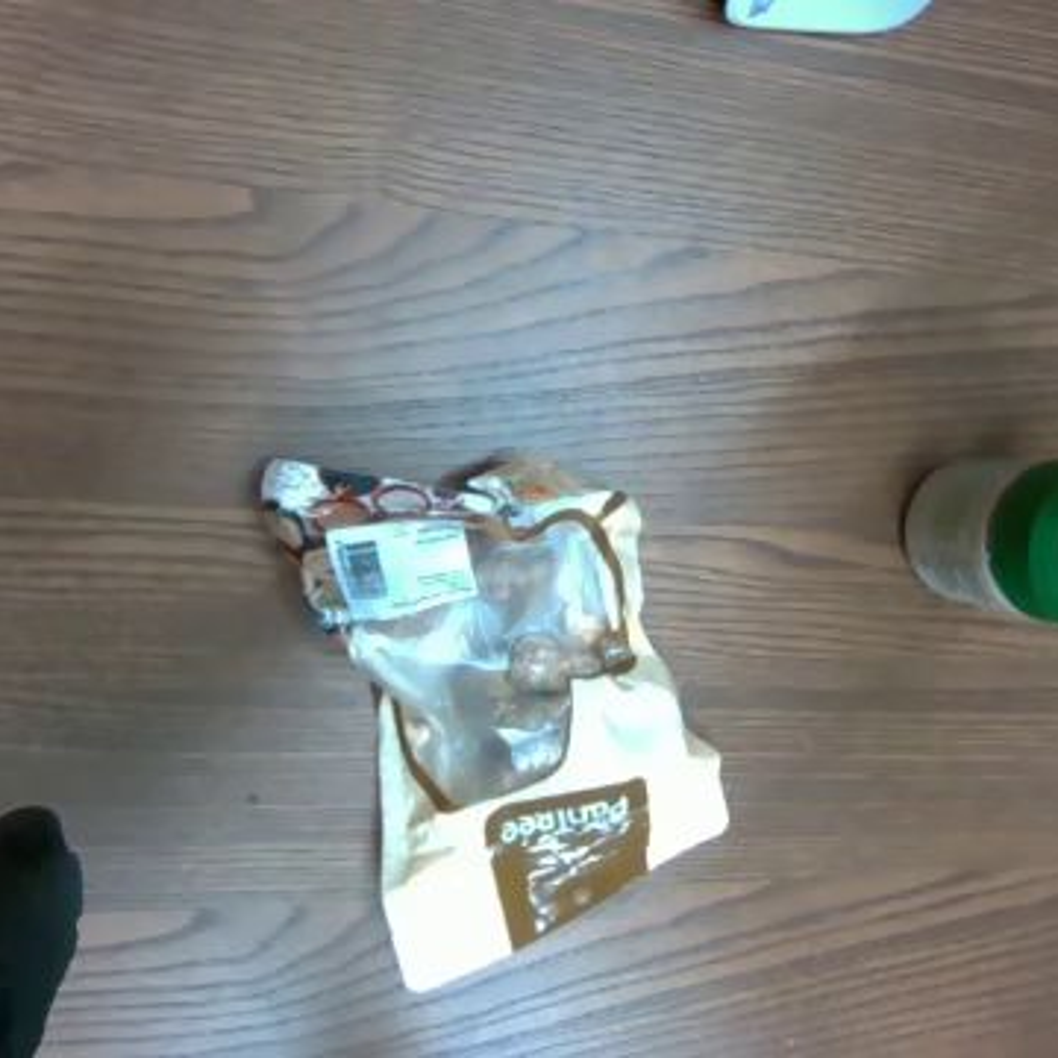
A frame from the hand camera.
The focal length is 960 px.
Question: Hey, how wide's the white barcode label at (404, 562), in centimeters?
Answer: Close to 4.8 cm.

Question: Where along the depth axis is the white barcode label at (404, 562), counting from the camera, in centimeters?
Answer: I'd say 34.7 cm.

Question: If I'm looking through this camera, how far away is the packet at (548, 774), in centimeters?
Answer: Estimated at 37.0 cm.

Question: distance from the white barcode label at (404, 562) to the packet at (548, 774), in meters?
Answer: ~0.100 m

